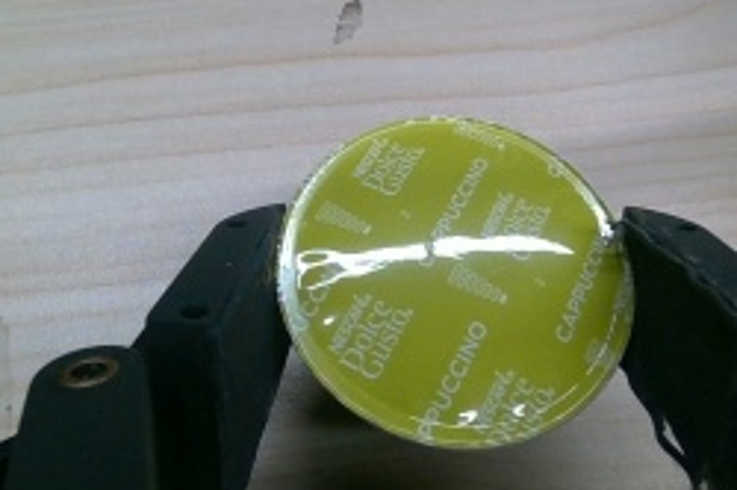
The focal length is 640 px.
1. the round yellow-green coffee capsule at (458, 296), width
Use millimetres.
47 mm
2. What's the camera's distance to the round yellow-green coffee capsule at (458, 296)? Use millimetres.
83 mm
